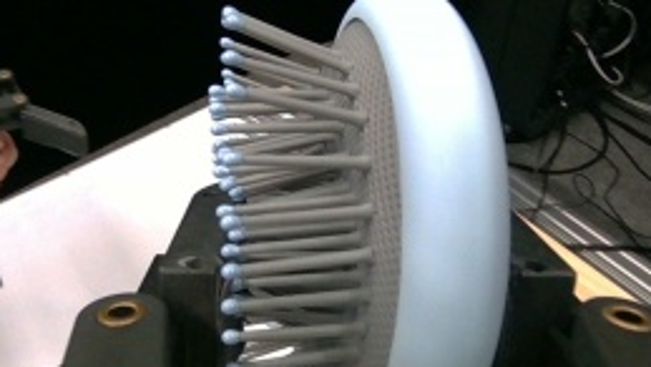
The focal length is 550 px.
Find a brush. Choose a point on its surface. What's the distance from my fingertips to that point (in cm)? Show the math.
Where the fingertips would meet: pixel (329, 212), depth ≈ 11.2 cm
Brush: pixel (363, 172), depth ≈ 8.1 cm
Forward = object depth - fingertip depth = 8.1 - 11.2 = -3.1 cm
Right of the fingertips ≈ 0.3 cm
Down from the fingertips ≈ -0.8 cm
Total distance = √(forward² + right² + down²) = √((-3.1)² + 0.3² + (-0.8)²) = 3.2 cm
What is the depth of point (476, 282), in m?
0.066
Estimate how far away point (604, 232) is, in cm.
133.9
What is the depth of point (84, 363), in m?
0.061
